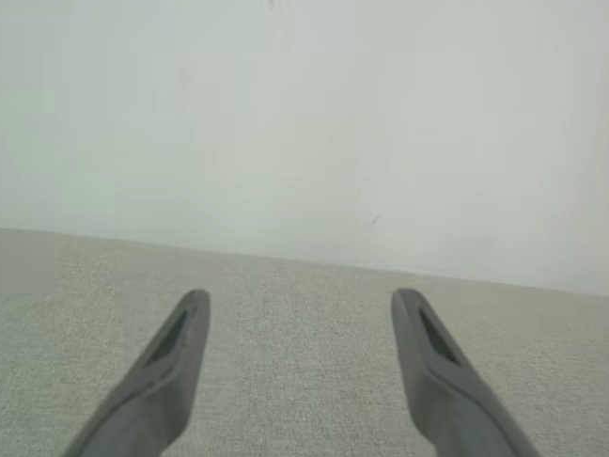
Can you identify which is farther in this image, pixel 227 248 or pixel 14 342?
pixel 227 248

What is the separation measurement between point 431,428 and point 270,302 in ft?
0.905

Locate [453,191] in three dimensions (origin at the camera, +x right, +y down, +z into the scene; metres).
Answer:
(0.196, -0.049, 0.620)

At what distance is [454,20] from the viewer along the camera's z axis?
0.544 meters

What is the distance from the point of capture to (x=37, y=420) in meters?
0.212

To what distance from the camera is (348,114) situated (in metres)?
0.565

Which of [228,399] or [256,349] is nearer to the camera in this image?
[228,399]

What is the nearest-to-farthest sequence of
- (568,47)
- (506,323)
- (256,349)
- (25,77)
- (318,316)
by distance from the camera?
(256,349) → (318,316) → (506,323) → (25,77) → (568,47)

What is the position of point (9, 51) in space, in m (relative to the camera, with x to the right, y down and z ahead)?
(-0.316, -0.190, 0.489)

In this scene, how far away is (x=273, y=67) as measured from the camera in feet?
1.752

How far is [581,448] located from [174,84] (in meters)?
0.500

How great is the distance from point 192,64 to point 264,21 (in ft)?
0.304

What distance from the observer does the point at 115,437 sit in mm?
64

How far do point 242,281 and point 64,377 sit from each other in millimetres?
159

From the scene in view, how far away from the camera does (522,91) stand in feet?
1.922

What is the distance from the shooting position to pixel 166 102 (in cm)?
53.1

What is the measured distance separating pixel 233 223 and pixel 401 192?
0.730ft

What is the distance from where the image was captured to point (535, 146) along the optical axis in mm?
614

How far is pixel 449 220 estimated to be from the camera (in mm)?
635

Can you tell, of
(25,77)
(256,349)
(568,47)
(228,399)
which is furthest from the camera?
(568,47)

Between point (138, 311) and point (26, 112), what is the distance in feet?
1.121

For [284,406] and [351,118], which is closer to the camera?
[284,406]

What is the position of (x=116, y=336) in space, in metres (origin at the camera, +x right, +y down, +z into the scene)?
(-0.117, 0.067, 0.279)
